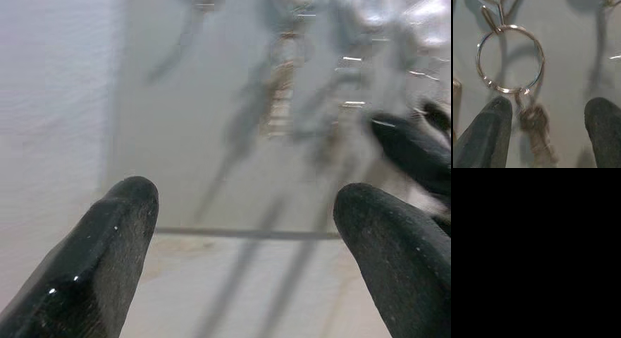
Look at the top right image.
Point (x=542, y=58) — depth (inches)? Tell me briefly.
About 5 in.
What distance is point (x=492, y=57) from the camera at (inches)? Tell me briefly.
Close to 6 in.
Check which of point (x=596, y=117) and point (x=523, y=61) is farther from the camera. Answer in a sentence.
That's point (x=523, y=61).
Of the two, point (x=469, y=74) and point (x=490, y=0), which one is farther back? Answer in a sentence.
Point (x=469, y=74) is further away.
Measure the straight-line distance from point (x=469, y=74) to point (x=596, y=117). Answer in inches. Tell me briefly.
4 in or so.
